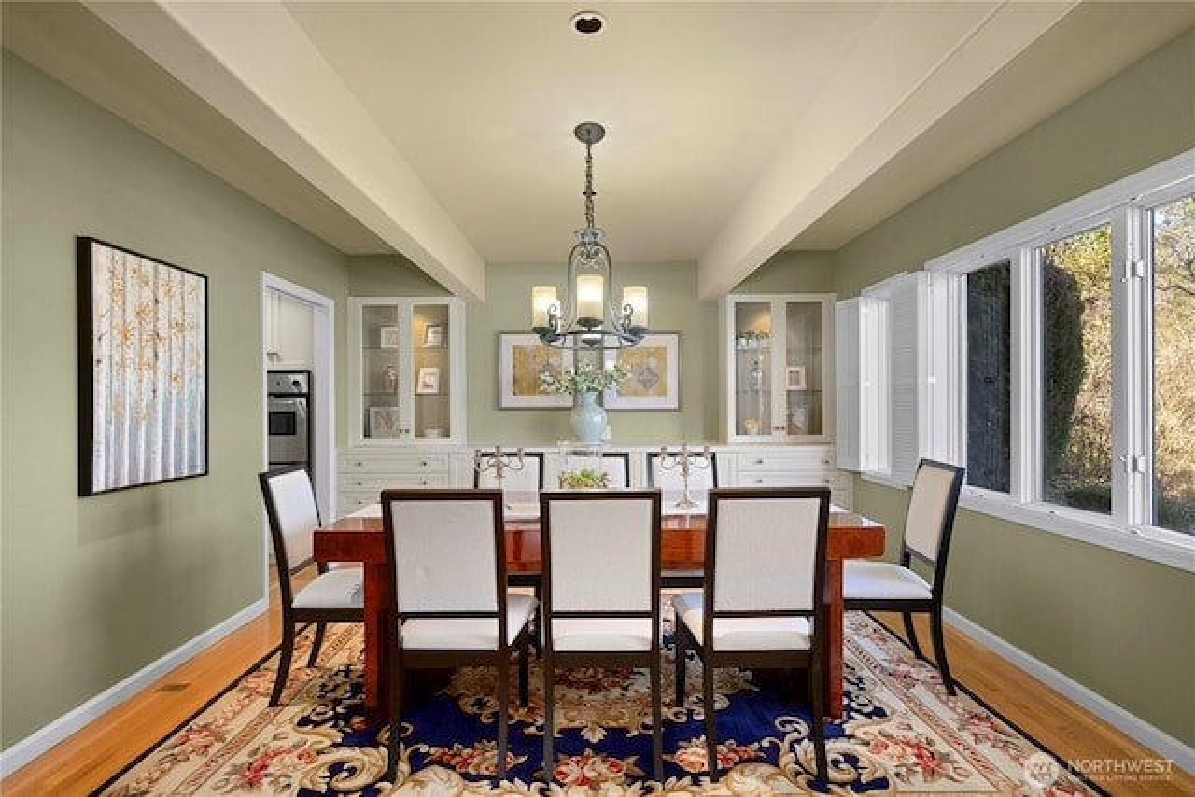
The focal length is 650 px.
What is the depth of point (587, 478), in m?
2.905
